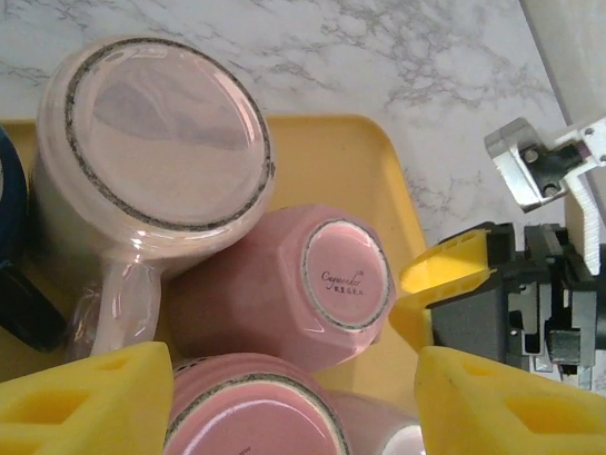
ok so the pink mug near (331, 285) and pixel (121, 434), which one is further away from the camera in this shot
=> pink mug near (331, 285)
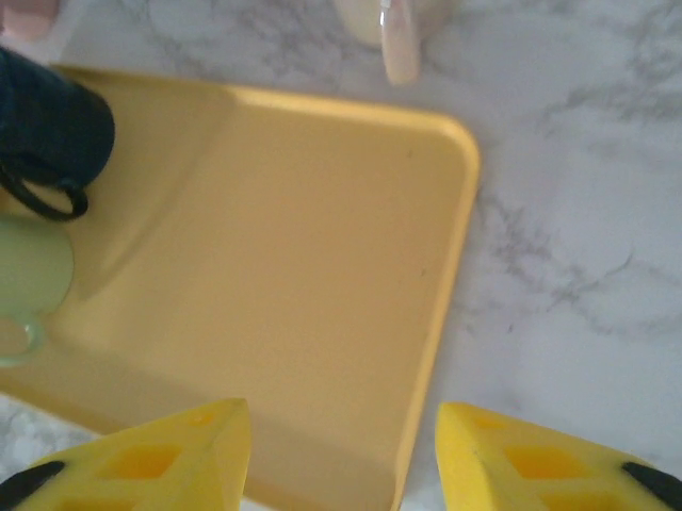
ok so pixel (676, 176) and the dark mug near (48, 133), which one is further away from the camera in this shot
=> dark mug near (48, 133)
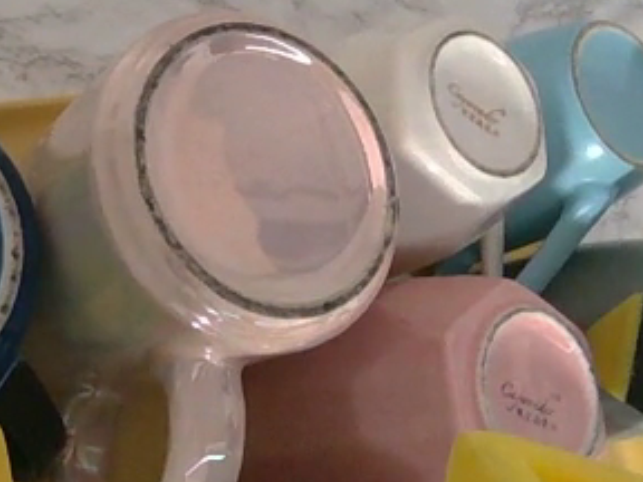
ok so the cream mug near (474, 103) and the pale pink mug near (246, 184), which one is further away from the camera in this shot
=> cream mug
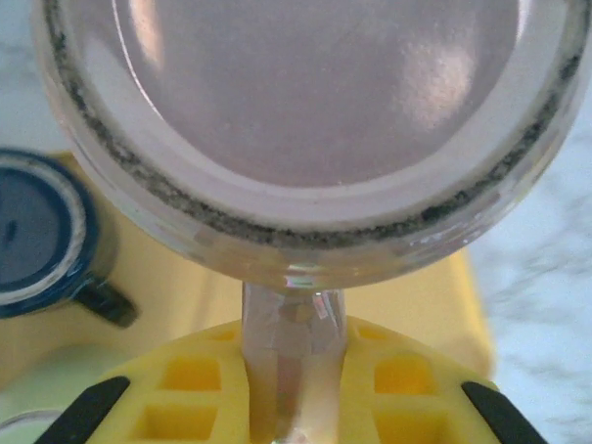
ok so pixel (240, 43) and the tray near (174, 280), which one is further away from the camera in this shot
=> tray near (174, 280)
